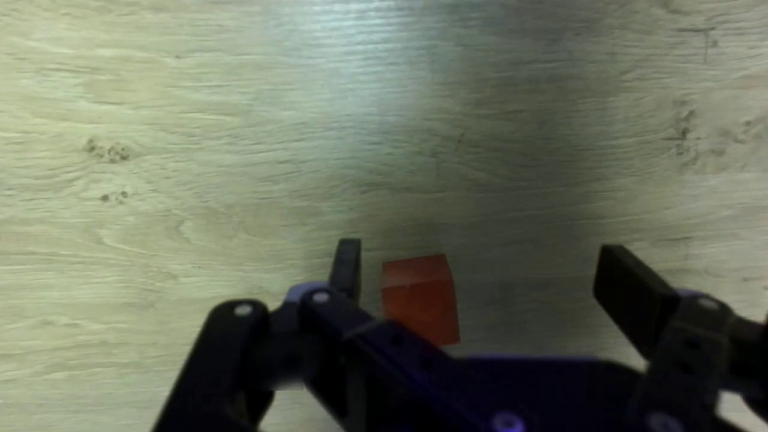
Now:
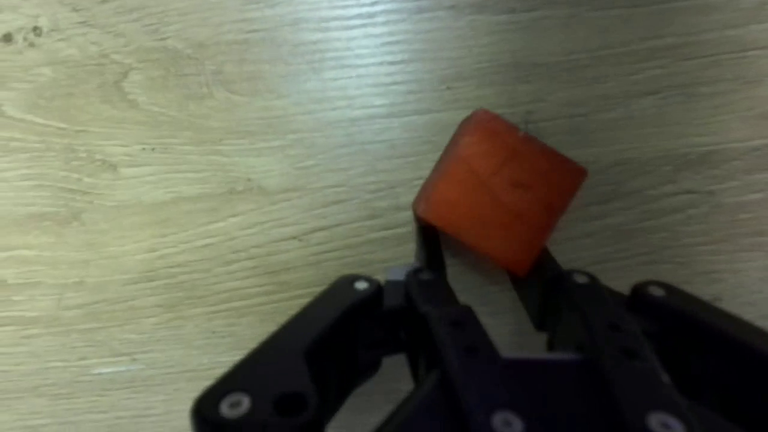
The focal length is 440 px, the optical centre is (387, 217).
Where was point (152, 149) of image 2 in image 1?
[199, 267]
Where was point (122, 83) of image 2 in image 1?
[180, 227]
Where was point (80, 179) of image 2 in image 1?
[154, 283]
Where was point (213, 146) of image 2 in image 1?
[238, 266]
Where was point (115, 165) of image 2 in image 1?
[175, 276]
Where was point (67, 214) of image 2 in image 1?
[146, 303]
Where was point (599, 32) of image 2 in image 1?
[482, 207]
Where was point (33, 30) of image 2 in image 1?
[121, 193]
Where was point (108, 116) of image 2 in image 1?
[171, 246]
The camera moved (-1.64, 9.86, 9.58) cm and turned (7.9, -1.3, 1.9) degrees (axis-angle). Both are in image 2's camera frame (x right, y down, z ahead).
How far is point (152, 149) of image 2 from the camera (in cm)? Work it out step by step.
Same point in image 1: (199, 267)
Lens distortion: small
With the camera's turn undone = (199, 267) rotated by (-7.9, 1.3, -1.9) degrees = (209, 335)
Disparity in y = 335 − 149 = 186 px
Pixels from centre = 335 − 217 = 118 px
Depth = (focal length × move down − pixels from centre × move ahead) ÷ disparity = (440 × 9.86 − 118 × 9.58) ÷ 186 = (4338.4 − 1130.44) ÷ 186 = 3207.96 ÷ 186 = 17.2 cm
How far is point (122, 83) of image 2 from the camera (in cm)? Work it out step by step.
Same point in image 1: (180, 227)
Lens distortion: small
With the camera's turn undone = (180, 227) rotated by (-7.9, 1.3, -1.9) degrees = (191, 295)
Disparity in y = 295 − 83 = 212 px
Pixels from centre = 295 − 217 = 78 px
Depth = (focal length × move down − pixels from centre × move ahead) ÷ disparity = (440 × 9.86 − 78 × 9.58) ÷ 212 = (4338.4 − 747.24) ÷ 212 = 3591.16 ÷ 212 = 16.9 cm
